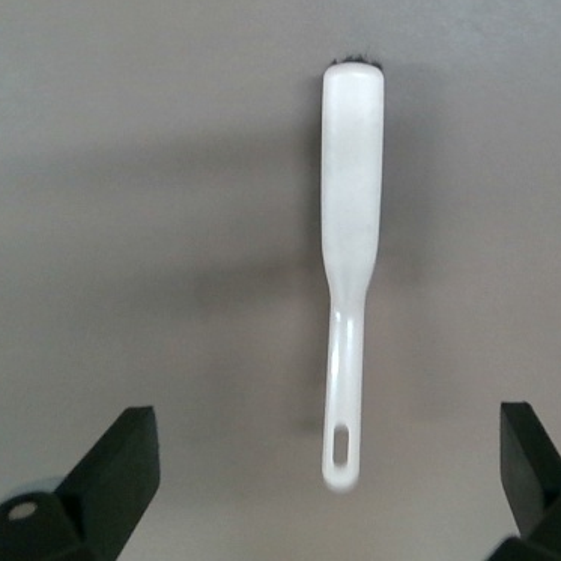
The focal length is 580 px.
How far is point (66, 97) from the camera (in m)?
0.415
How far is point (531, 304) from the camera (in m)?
0.445
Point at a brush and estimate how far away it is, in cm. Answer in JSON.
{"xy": [351, 200], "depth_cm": 37.9}
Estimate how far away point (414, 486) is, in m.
0.484
